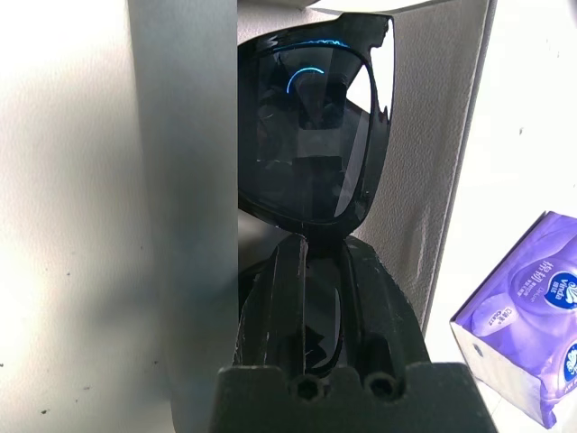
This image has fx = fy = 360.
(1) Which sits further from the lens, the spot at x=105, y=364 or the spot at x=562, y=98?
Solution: The spot at x=562, y=98.
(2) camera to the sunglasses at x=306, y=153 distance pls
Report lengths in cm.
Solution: 11.2 cm.
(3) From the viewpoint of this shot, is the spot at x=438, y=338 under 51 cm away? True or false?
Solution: True.
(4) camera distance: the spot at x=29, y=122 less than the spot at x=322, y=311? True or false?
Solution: True.
